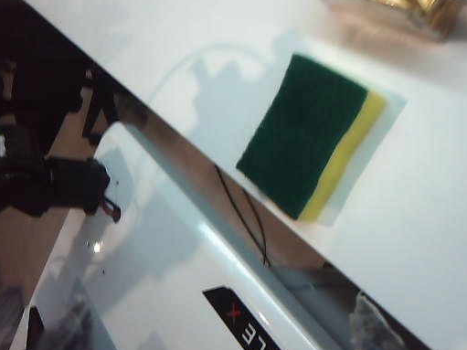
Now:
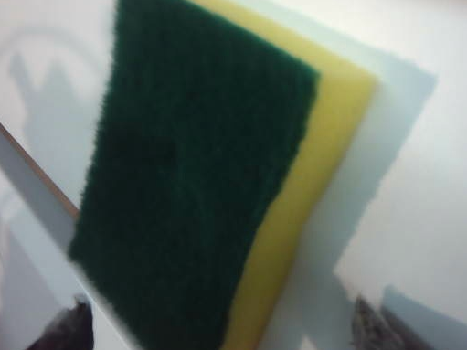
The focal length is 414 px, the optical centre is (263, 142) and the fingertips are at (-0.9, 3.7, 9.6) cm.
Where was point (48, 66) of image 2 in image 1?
[224, 65]
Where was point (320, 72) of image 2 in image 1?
[368, 90]
